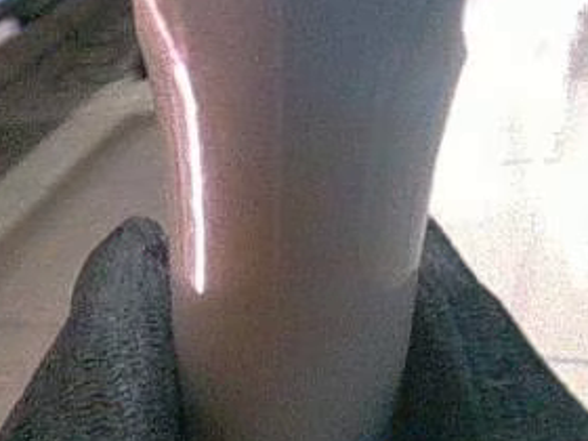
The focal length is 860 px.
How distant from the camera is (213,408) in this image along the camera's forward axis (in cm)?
6.8

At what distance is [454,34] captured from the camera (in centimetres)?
6.3

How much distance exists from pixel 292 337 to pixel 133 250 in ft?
0.065

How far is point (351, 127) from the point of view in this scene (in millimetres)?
59

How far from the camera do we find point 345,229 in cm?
6.1

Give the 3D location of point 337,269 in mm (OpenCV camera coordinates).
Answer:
(3, 4, 62)

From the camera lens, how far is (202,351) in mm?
67

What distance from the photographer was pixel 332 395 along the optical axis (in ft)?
0.219

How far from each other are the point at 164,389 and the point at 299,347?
11 mm

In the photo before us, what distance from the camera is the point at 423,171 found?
0.212ft

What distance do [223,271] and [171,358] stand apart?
1.0 cm

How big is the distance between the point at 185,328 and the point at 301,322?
1.0cm

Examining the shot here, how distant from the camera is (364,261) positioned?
0.063 metres

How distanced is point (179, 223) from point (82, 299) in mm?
16

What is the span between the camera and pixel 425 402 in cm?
7.4

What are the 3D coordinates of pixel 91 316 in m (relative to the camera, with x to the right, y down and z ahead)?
(-0.017, 0.008, 0.072)

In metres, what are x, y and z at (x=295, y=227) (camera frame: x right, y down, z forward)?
(0.000, 0.001, 0.060)
